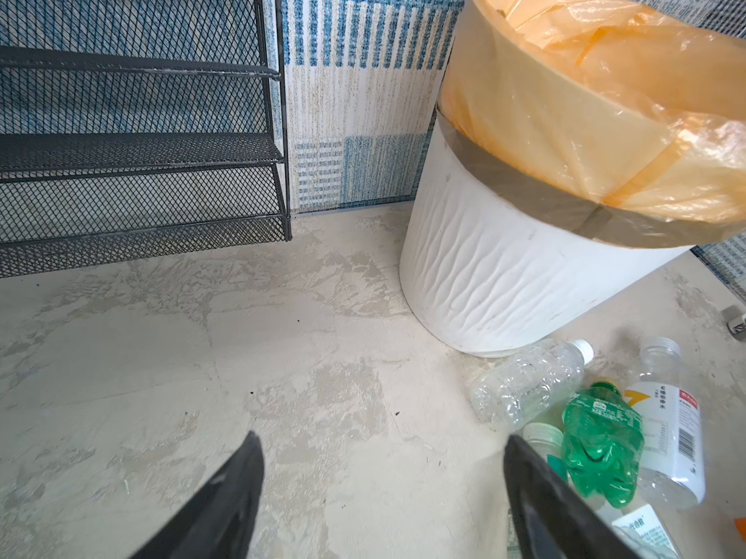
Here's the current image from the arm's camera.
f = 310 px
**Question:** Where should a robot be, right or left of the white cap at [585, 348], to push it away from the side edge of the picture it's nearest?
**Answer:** right

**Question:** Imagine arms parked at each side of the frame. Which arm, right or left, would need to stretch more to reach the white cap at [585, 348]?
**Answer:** left

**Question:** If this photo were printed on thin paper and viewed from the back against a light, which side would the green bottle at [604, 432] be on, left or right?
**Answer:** left

